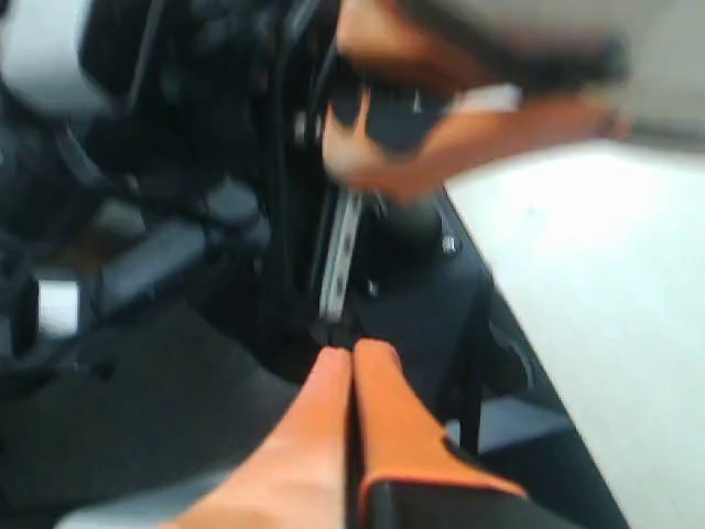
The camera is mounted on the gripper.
How far back from the lens is point x=517, y=402?
Options: 37.1 cm | 21.0 cm
=> 37.1 cm
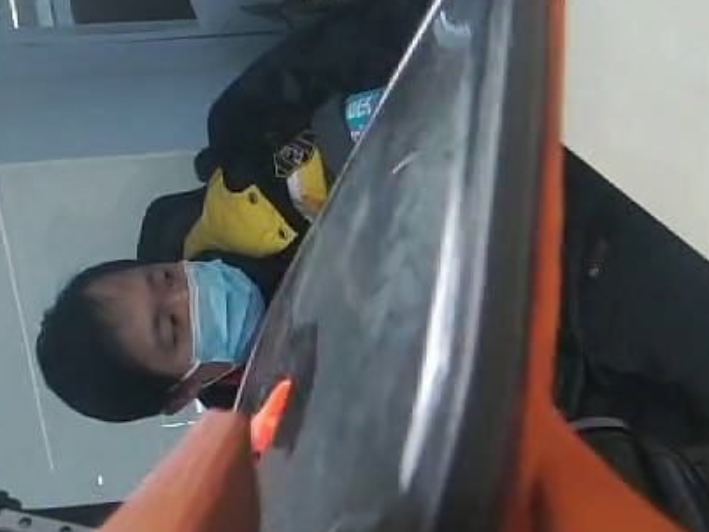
How far back from the lens is point x=7, y=90?
Options: 88.3 cm | 184.0 cm | 127.5 cm
=> 184.0 cm
